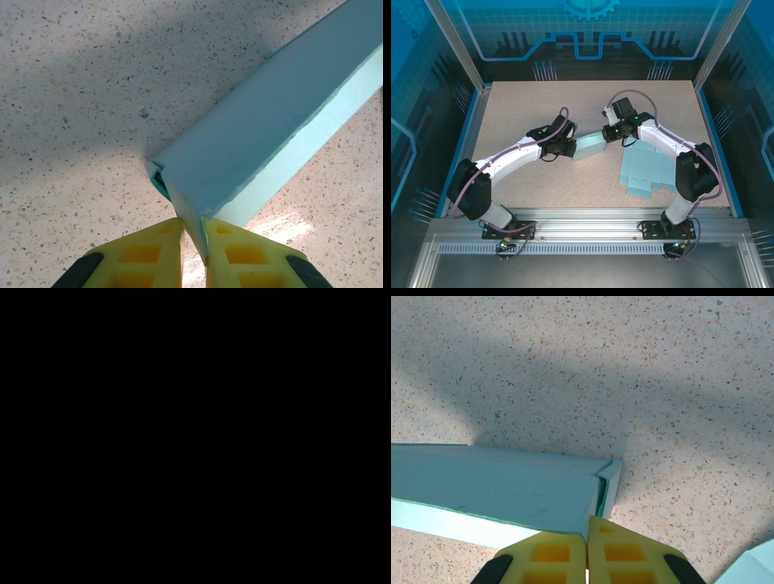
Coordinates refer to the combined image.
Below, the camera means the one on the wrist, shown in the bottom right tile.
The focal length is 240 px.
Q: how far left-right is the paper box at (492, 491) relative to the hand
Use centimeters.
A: left: 4 cm
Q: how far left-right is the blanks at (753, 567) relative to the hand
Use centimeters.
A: right: 12 cm
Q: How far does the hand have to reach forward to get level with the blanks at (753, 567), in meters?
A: 0.04 m
